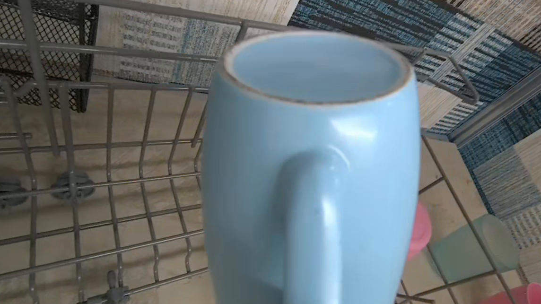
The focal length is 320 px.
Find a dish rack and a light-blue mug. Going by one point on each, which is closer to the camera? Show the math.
Dish rack: at (59, 226), depth: about 30.8 cm
Light-blue mug: at (311, 148), depth: about 7.7 cm
Compare the depths: 7.7 < 30.8
Answer: light-blue mug
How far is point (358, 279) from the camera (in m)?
0.094
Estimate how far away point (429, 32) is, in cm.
52.9
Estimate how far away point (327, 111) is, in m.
0.074
